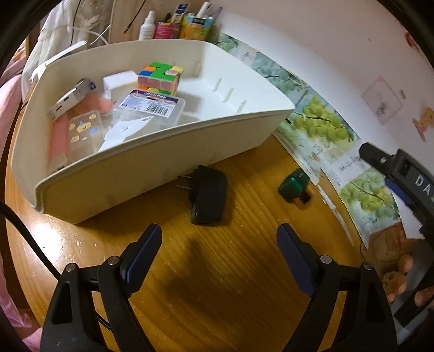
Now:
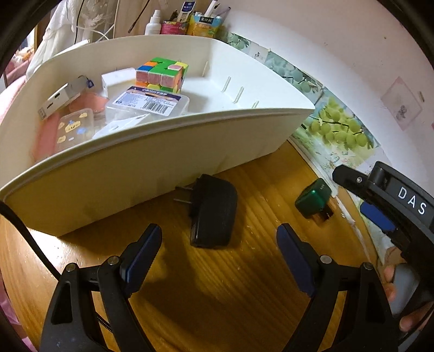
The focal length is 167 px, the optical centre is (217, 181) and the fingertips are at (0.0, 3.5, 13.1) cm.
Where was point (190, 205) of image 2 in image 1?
[189, 190]
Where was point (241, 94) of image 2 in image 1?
[231, 93]
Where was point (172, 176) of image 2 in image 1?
[175, 167]
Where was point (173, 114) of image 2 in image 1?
[172, 115]
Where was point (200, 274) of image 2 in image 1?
[199, 247]
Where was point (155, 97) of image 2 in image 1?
[156, 100]
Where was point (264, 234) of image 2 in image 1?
[251, 214]
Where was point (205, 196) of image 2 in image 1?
[201, 184]
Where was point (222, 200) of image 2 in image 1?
[215, 186]
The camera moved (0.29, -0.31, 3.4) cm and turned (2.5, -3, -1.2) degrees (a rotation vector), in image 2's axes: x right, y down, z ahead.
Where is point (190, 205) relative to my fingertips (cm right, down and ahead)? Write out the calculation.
In image 1: (189, 190)
Lens distortion: small
Without the rotation = (189, 190) rotated by (-2.5, 3, 1.2) degrees = (198, 197)
Shift in x = 198 - 190 = 8 px, too small to triangulate
Depth ~ 13.3 cm
Right of the camera = (x - centre x) * depth / focal length = (190 - 217) * 13.3 / 167 = -2.2 cm
Down from the camera = (y - centre y) * depth / focal length = (205 - 181) * 13.3 / 167 = 1.9 cm
From the fingertips = (right, down, depth) - fingertips = (-2.2, 1.9, 13.3) - (0.0, 3.5, 13.1) = (-2.2, -1.6, 0.2) cm
Between the fingers? maybe
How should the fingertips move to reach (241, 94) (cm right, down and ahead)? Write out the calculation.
In image 1: (231, 93)
Lens distortion: too large to triangulate
Depth ~ 24.7 cm
Right of the camera ~ 4.0 cm
Down from the camera ~ -14.4 cm
From the fingertips = (right, down, depth) - fingertips = (4.0, -14.4, 24.7) - (0.0, 3.5, 13.1) = (4.0, -17.9, 11.6) cm
Between the fingers? no
